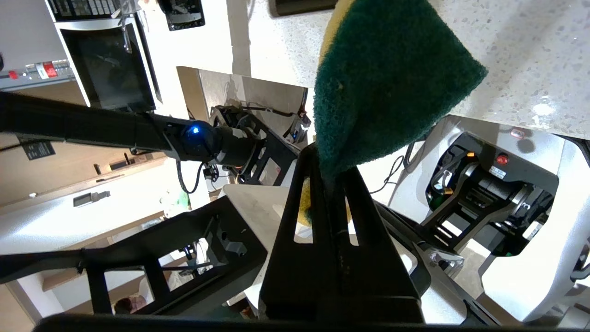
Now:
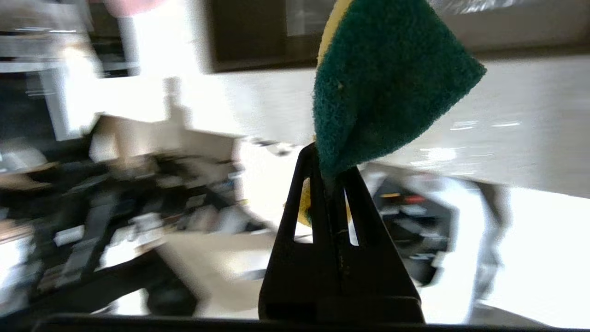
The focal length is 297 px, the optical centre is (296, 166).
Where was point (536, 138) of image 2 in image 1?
out of view
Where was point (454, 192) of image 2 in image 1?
[562, 153]
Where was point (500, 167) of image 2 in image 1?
out of view
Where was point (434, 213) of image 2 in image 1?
[529, 177]
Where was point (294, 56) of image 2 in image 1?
out of view
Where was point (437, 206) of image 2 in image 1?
[534, 168]
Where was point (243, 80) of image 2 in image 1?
[305, 21]
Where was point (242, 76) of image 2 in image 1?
[305, 15]
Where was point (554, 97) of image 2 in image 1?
out of view
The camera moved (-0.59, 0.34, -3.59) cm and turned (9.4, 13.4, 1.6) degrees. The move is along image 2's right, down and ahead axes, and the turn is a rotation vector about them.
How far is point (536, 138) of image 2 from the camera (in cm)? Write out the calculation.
Match in image 1: out of view, so can't triangulate
Depth by eye: about 22.4 cm
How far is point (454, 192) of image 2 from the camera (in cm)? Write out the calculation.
Match in image 1: (562, 153)
Lens distortion: small
Corrected for the turn = (562, 153) rotated by (-9.4, -13.4, -1.6) degrees = (458, 195)
Parallax in x = 458 - 454 = 4 px, too small to triangulate
Depth by eye: about 85.7 cm
